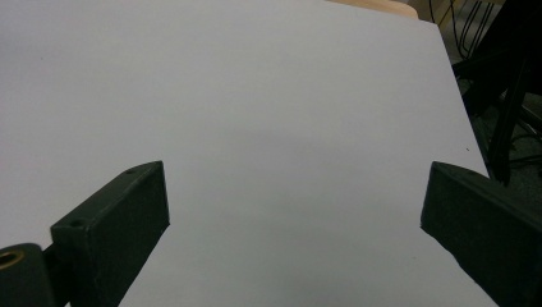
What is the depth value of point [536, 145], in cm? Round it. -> 115 centimeters
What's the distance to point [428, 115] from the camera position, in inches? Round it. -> 9 inches
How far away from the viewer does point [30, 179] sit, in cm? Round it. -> 16 centimeters
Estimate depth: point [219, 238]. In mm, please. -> 148 millimeters
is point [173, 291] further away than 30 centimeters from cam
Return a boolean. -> false
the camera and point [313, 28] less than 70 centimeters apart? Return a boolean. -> true
